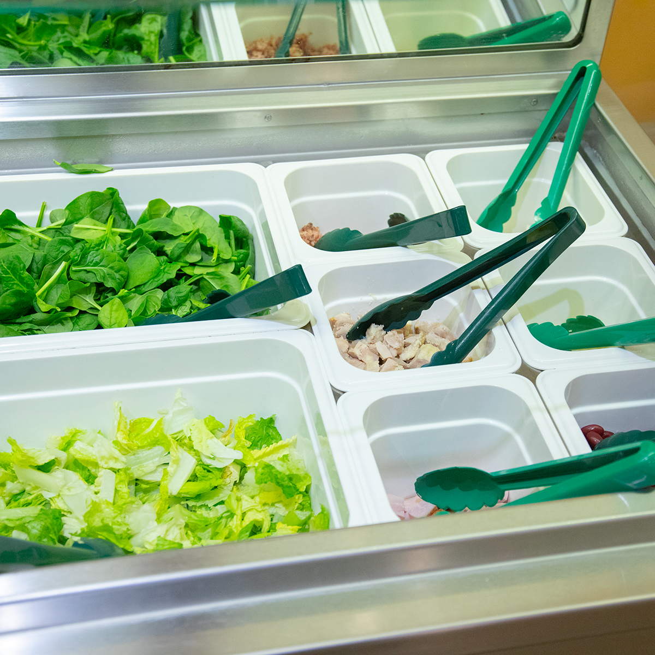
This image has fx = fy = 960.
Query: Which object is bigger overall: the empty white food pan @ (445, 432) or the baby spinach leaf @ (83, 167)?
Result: the empty white food pan
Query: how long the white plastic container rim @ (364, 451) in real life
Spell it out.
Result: sixteen centimetres
